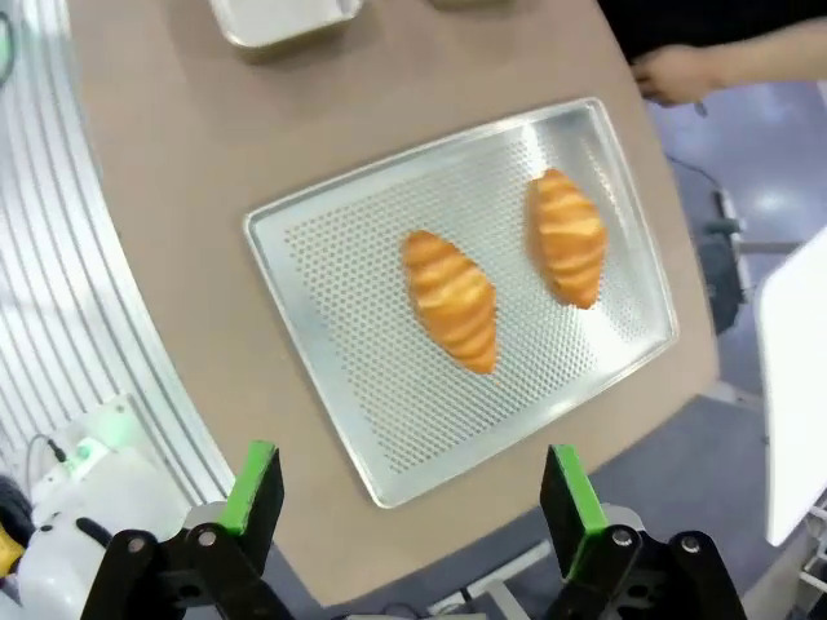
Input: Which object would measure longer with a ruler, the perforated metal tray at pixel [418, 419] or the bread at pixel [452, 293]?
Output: The perforated metal tray
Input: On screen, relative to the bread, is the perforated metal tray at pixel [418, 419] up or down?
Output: Down
